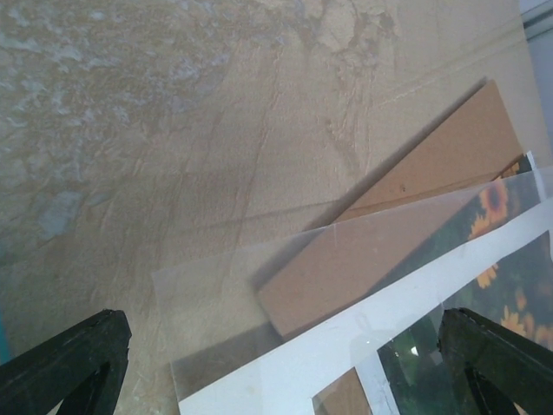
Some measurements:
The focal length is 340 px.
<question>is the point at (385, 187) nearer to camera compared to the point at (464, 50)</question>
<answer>Yep</answer>
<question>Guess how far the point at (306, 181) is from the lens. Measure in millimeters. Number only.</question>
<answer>161</answer>
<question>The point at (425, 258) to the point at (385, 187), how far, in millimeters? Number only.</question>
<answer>52</answer>
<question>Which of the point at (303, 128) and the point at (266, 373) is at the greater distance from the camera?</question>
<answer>point at (303, 128)</answer>
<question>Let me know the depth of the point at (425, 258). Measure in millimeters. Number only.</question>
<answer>200</answer>
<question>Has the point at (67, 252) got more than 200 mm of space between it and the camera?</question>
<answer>Nope</answer>
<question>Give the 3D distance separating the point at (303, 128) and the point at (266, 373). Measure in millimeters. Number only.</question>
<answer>109</answer>
